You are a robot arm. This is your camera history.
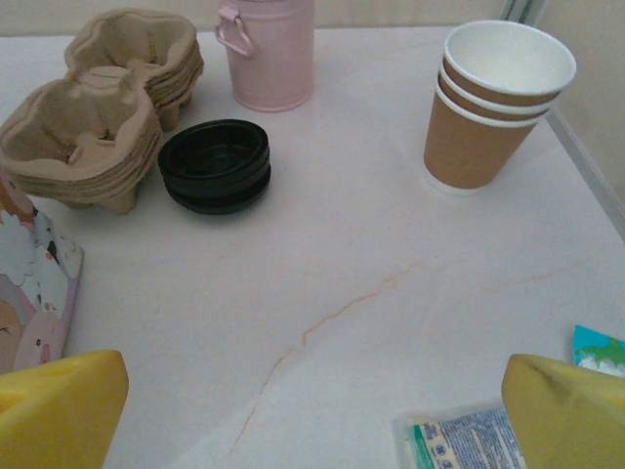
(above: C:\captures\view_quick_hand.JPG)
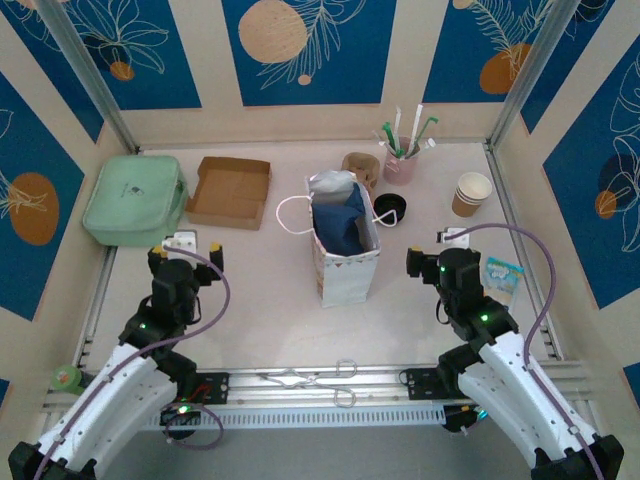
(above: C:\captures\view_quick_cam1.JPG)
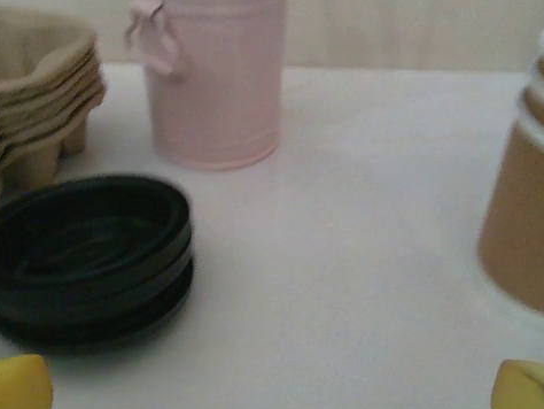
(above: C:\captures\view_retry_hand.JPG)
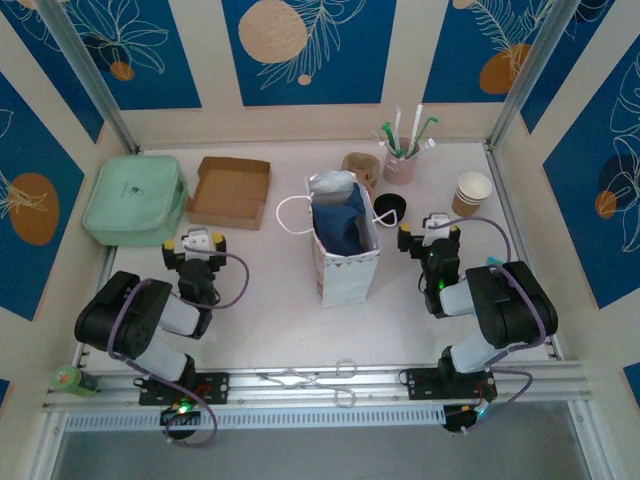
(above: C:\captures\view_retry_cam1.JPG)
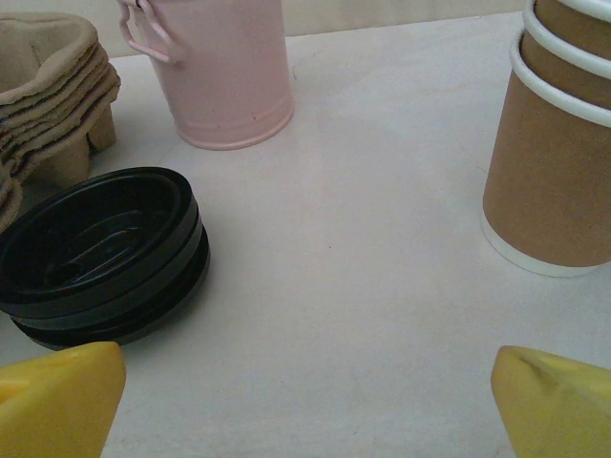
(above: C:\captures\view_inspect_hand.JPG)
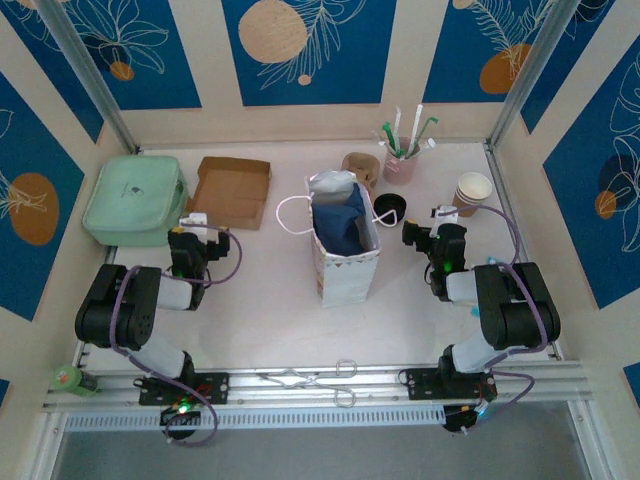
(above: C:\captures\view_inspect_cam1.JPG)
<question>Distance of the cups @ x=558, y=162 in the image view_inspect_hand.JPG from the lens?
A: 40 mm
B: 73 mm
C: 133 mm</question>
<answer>C</answer>
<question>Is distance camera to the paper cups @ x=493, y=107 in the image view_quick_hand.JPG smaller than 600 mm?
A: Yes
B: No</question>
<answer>A</answer>
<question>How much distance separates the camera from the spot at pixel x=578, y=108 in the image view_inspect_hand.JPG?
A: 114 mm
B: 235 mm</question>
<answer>A</answer>
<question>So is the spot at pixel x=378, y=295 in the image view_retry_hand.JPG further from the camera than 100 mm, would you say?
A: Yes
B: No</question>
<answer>A</answer>
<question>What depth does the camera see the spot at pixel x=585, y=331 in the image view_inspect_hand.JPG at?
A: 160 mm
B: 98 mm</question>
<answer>A</answer>
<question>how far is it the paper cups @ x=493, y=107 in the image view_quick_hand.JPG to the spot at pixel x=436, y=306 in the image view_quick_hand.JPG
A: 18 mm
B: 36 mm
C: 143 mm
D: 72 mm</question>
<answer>C</answer>
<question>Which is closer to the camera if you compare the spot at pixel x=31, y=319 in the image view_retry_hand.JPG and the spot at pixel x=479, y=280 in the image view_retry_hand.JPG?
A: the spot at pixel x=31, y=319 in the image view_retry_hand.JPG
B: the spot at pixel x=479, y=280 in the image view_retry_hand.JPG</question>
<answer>A</answer>
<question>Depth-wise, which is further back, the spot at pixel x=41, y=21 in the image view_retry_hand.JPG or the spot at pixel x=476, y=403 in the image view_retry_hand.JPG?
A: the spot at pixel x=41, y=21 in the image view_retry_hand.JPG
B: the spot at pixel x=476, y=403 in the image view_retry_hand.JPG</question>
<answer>A</answer>
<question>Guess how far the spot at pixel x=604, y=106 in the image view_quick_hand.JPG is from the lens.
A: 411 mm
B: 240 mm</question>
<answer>A</answer>
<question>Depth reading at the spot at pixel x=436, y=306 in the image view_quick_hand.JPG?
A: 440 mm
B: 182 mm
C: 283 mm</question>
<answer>C</answer>
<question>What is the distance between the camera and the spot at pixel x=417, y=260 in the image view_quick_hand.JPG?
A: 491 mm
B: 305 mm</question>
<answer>B</answer>
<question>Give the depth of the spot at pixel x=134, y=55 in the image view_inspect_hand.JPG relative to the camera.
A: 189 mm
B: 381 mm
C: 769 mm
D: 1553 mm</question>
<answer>B</answer>
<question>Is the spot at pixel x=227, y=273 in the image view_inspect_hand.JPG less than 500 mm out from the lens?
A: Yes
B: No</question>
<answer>A</answer>
